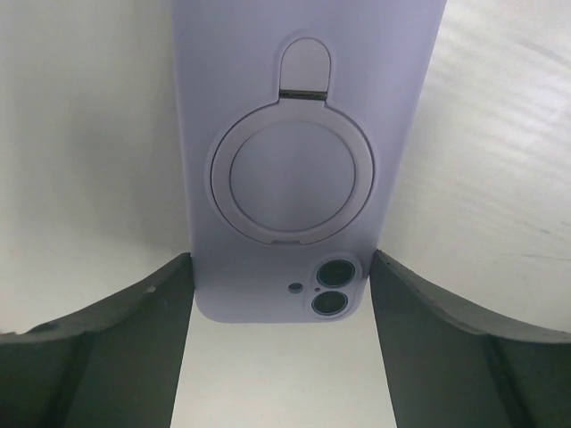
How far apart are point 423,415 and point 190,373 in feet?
0.58

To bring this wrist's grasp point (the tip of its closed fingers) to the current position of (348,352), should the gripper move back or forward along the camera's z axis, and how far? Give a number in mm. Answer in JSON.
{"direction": "forward", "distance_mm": 62}

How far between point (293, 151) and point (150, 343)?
0.07 metres

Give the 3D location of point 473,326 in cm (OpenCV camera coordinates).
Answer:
(3.9, 2.4, 7.0)

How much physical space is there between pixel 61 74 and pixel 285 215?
0.10 metres

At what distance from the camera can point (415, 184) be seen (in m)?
0.16

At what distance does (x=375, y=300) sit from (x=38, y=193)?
161 millimetres

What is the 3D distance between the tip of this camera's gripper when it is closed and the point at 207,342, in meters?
0.10

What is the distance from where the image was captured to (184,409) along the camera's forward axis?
0.25m

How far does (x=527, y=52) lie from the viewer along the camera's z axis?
13.0 centimetres

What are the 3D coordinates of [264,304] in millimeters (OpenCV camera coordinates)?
(-9, 38, 142)

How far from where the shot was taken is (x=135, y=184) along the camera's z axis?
0.16 metres

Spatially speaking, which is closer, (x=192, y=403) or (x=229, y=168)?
(x=229, y=168)

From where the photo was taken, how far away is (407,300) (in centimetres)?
9.8

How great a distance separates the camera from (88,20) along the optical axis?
0.12 meters

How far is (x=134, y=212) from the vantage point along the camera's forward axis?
167 mm

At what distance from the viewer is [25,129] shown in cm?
14.7

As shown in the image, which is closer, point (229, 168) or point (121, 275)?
point (229, 168)

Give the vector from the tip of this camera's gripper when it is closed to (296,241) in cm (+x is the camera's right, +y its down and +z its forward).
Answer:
(0.5, -0.7, -2.3)

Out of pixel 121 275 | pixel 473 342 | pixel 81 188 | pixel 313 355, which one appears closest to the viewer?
pixel 473 342

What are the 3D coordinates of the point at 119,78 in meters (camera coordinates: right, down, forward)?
(-0.065, -0.052, 0.135)

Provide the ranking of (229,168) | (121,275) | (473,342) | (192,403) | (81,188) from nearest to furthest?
1. (473,342)
2. (229,168)
3. (81,188)
4. (121,275)
5. (192,403)

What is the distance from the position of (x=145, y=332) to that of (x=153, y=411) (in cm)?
2.5

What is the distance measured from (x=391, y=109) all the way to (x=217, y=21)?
55 millimetres

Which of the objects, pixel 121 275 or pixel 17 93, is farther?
pixel 121 275

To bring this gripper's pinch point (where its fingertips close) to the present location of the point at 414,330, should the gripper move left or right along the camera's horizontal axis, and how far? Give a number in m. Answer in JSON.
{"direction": "right", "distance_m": 0.036}

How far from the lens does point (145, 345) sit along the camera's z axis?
89mm
